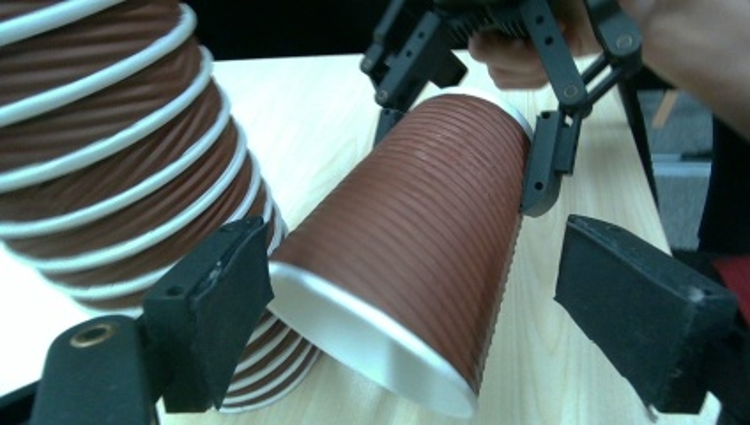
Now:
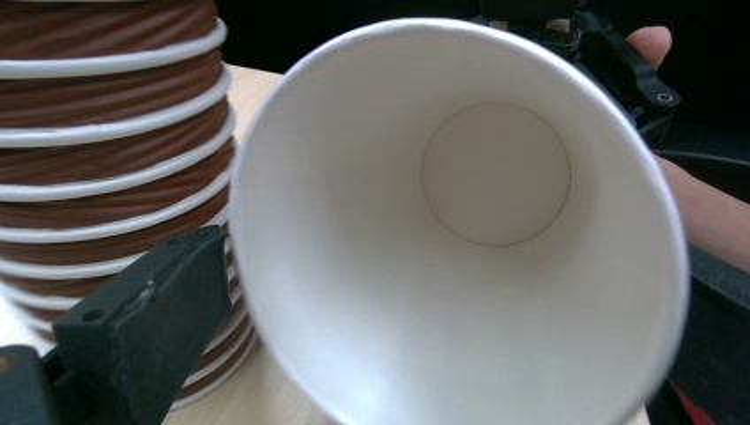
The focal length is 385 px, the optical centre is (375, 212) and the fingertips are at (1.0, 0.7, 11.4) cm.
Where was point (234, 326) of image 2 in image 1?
[296, 343]
